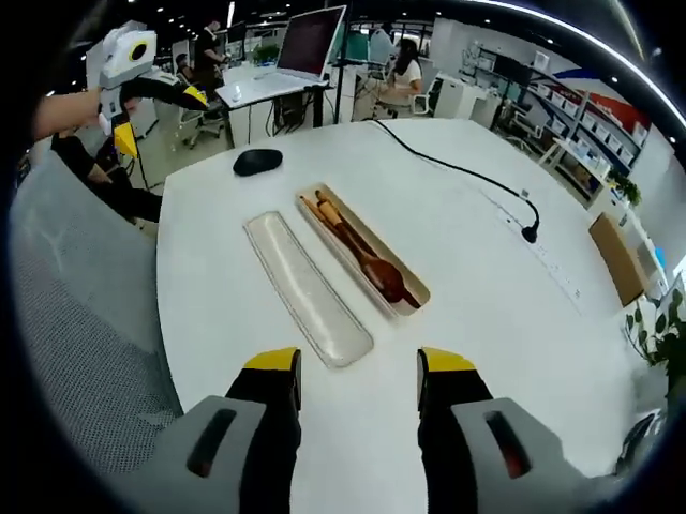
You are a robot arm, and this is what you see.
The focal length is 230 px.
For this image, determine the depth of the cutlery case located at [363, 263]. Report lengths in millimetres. approximately 260 millimeters
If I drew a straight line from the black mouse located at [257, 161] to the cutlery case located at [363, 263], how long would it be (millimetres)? approximately 291 millimeters
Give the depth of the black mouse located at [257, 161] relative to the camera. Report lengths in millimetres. approximately 376 millimeters
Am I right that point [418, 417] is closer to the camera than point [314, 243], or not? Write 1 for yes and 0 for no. 1
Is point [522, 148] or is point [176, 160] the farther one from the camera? point [522, 148]
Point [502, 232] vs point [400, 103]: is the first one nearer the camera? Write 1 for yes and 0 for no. 1
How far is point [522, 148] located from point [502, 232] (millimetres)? approximately 4559 millimeters
